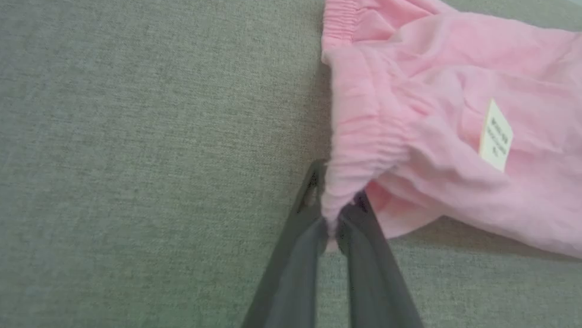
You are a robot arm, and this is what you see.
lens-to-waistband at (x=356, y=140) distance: 8.6 centimetres
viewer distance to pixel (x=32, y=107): 13.0 centimetres
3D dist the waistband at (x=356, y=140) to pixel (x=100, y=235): 10.3 centimetres
